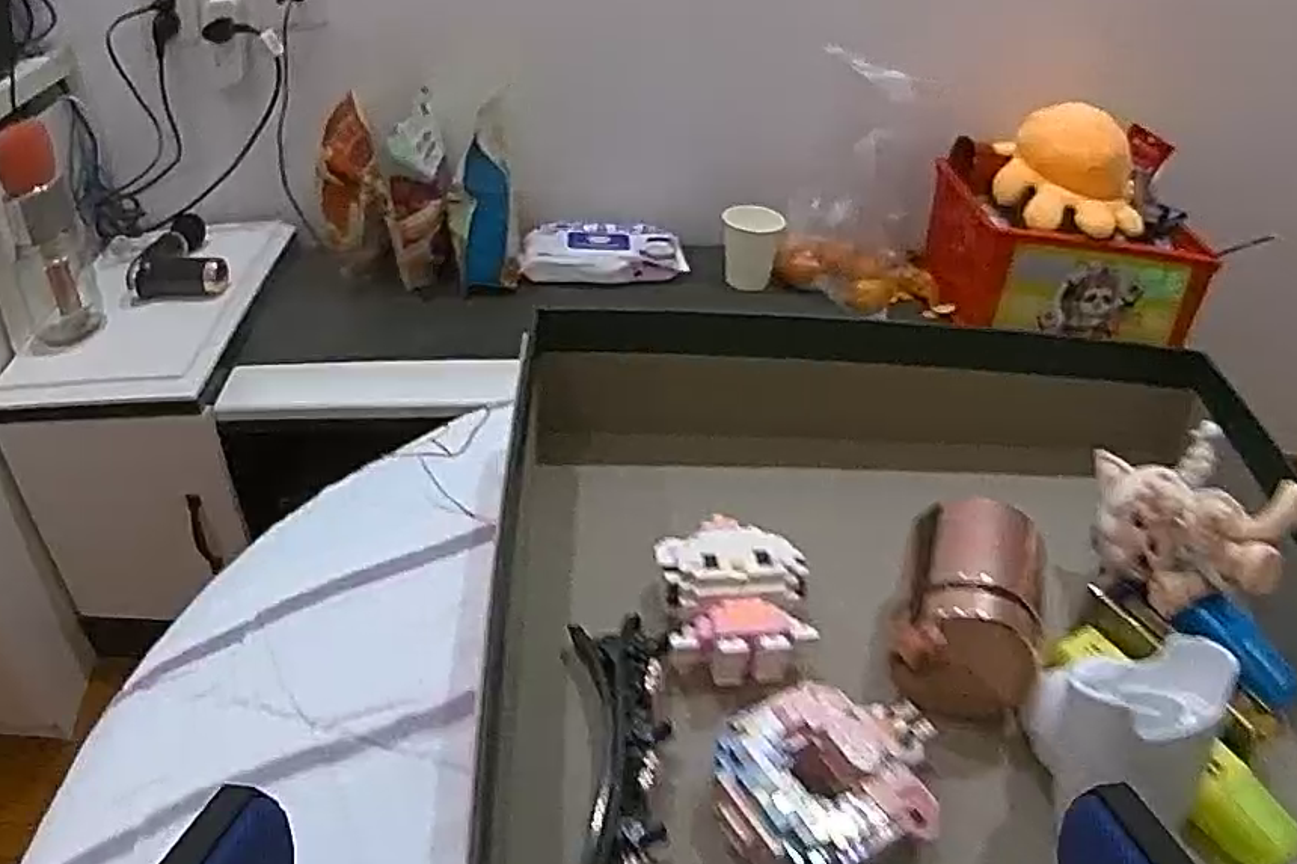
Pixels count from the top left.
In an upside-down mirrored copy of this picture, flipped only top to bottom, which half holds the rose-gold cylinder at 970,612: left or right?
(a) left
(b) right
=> b
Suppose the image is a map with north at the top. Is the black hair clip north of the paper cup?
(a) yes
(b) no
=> b
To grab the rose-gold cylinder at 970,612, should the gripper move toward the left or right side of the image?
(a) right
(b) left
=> a
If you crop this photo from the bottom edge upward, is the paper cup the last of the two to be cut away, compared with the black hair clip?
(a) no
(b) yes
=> b
